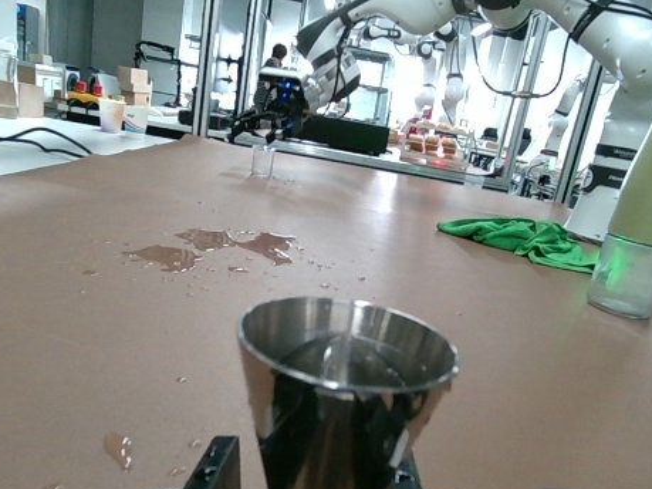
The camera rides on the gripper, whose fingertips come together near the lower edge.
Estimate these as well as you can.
How far must the end effector travel sideways and vertically to aim directly at the tapered shiny metal cup? Use cm. Use signs: + is left and down. -> [-1.4, -4.3]
